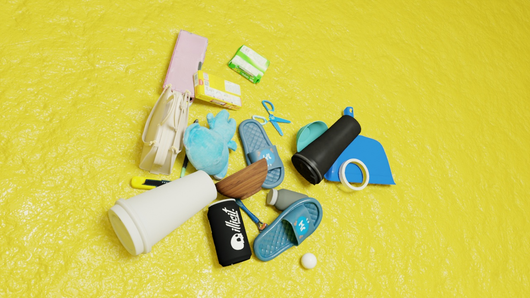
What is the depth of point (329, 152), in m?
1.029
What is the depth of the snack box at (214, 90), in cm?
106.1
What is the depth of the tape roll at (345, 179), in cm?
111.2
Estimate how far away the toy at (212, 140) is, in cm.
97.5
